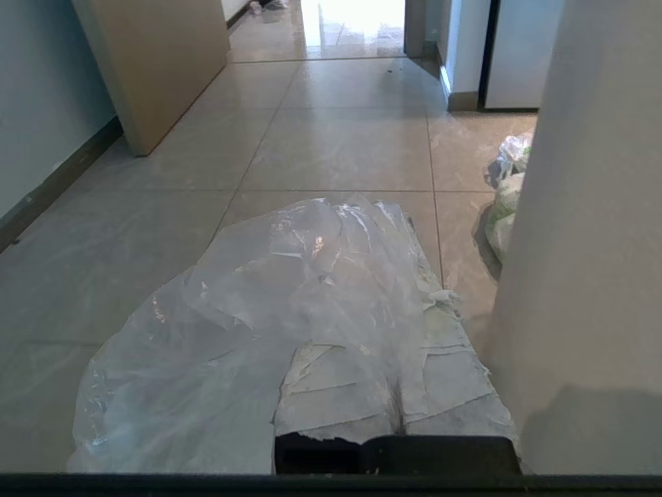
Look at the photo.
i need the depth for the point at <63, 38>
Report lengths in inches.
58.2 inches
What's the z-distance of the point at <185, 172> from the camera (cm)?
152.3 centimetres
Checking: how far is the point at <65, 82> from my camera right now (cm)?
150.0 centimetres
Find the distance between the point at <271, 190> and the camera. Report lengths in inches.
55.2 inches
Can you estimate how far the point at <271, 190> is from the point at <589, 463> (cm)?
115.6 centimetres
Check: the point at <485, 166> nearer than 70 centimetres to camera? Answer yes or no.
no
